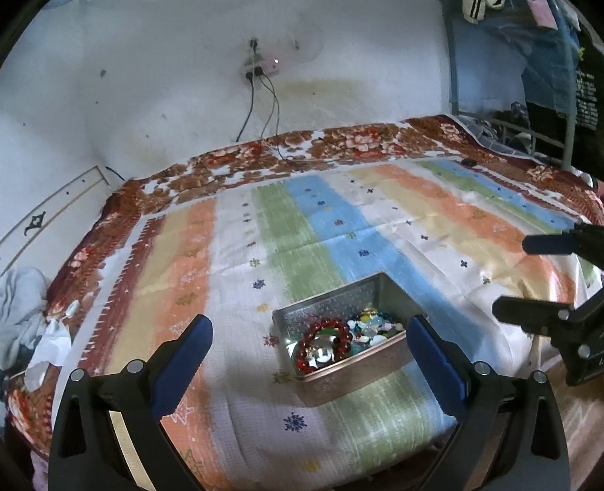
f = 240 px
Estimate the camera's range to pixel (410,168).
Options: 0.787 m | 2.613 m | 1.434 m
0.787 m

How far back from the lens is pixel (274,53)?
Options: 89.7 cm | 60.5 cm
89.7 cm

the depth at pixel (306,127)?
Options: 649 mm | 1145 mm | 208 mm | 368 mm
1145 mm

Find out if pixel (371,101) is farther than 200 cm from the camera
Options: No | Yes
No

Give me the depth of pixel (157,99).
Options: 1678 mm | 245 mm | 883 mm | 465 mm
883 mm

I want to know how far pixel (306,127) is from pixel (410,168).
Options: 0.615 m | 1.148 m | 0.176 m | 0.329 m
0.615 m

